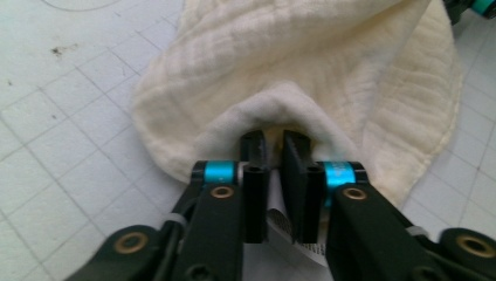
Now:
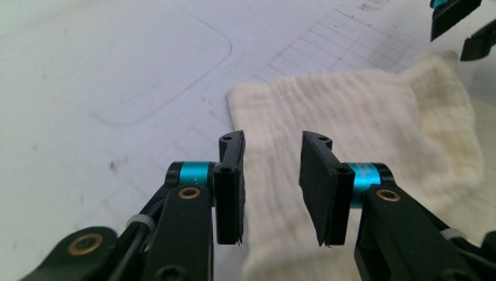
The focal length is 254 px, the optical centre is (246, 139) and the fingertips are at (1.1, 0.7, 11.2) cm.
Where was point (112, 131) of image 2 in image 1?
[61, 17]
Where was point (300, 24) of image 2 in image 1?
out of view
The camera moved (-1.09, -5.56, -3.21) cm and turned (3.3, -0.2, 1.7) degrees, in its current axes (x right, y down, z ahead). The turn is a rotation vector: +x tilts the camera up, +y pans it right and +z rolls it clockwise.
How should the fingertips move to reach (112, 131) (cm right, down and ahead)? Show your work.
In image 1: (61, 17)
Lens distortion: small
Corrected for the turn = (61, 17) rotated by (-3.3, 0.2, -1.7) degrees = (64, 40)
Shift in y = 40 - 131 = -91 px
Pixels from centre = 40 - 139 = -99 px
Depth = (focal length · move down - pixels from centre · move ahead) / shift = (254 · (-5.56) - (-99) · (-3.21)) / (-91) = (-1412.24 - 317.79) / (-91) = -1730.03 / (-91) = 19.0 cm
Right of the camera = (x - centre x) · depth / focal length = (112 - 246) · 19.0 / 254 = -10.0 cm
Down from the camera = (y - centre y) · depth / focal length = (131 - 139) · 19.0 / 254 = -0.6 cm
Offset = (right, down, depth) - fingertips = (-10.0, -0.6, 19.0) - (1.1, 0.7, 11.2) = (-11.1, -1.3, 7.8) cm
Is that point where the fingertips would close? no
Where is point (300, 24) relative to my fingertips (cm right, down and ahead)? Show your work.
In image 1: out of view, so can't triangulate
Depth by eye ≈ 28.6 cm
Right of the camera ≈ 6.0 cm
Down from the camera ≈ -13.1 cm
Offset = (right, down, depth) - fingertips = (6.0, -13.1, 28.6) - (1.1, 0.7, 11.2) = (4.9, -13.8, 17.4) cm
Is that point where the fingertips would close? no
